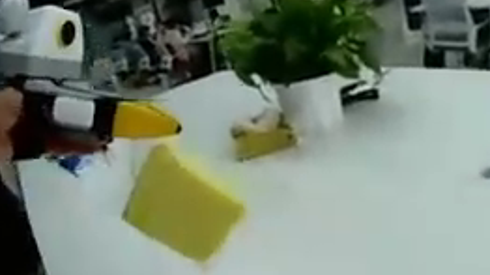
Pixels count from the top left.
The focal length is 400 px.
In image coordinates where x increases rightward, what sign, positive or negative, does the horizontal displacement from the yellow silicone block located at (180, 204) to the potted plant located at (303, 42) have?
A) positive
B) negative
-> A)
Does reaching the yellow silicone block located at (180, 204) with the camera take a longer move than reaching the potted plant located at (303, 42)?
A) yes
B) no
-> B)
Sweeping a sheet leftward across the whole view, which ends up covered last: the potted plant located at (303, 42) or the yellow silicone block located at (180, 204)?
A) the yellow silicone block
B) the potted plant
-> A)
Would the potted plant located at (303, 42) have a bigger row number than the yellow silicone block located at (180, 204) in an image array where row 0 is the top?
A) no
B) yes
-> A)
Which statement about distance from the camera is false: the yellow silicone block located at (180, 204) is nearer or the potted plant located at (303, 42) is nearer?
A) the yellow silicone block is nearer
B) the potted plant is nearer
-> B)
